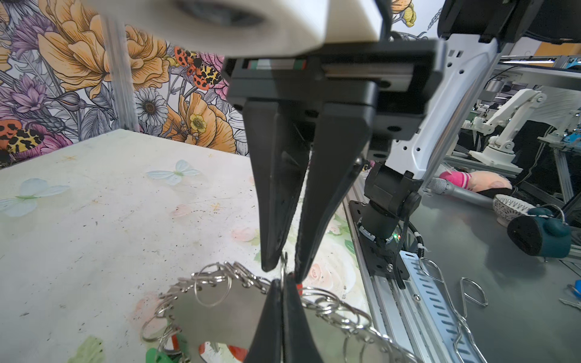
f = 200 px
<question>What's the distance from my viewpoint to the spot at pixel (192, 254), in metres?</question>
<answer>Approx. 0.320 m.</answer>
<question>How far from the camera would you say the spot at pixel (486, 238) is, in metres?</question>
<answer>Approx. 0.492 m.</answer>
<question>what depth is the spot at pixel (376, 171) at
Measure in metres.</question>
<answer>Approx. 0.357 m.</answer>
<question>Order the spot at pixel (467, 88) and the spot at pixel (248, 116) by distance to the camera: which is closest?</question>
<answer>The spot at pixel (248, 116).</answer>
